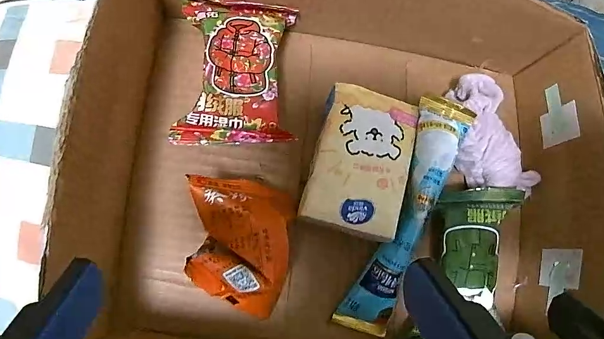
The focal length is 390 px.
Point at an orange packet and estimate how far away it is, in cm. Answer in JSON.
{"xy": [242, 252], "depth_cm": 20.8}
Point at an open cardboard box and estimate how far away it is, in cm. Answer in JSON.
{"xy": [559, 74], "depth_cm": 23.7}
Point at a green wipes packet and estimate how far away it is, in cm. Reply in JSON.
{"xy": [473, 245], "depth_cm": 21.4}
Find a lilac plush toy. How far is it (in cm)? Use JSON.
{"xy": [489, 141], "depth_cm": 23.9}
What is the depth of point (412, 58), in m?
0.298
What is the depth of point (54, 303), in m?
0.083
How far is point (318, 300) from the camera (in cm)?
25.4
